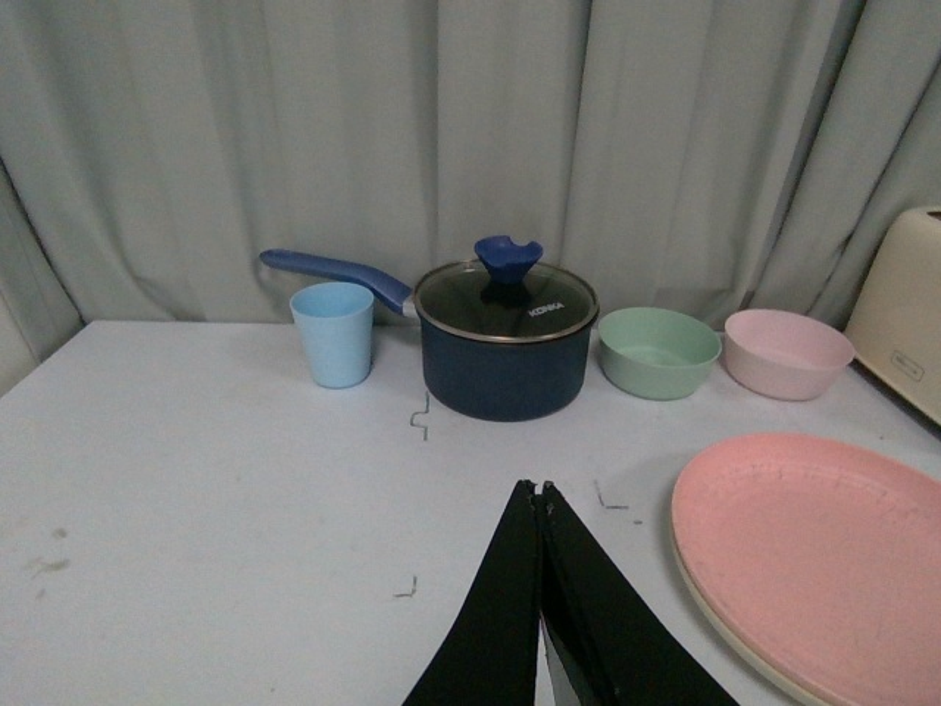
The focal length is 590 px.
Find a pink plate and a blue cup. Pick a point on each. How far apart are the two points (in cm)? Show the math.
Pink plate: at (809, 536), depth ≈ 40.3 cm
Blue cup: at (344, 300), depth ≈ 57.2 cm
Difference in the image plane ≈ 40.0 cm
Depth difference = 57.2 - 40.3 = 16.9 cm
Straight-line distance = √(difference in the image plane² + depth difference²) = √(40.0² + 16.9²) = 43.4 cm
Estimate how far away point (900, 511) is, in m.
0.422
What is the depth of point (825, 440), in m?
0.454
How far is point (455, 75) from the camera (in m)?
0.496
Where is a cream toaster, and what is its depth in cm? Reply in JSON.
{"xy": [893, 330], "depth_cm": 56.7}
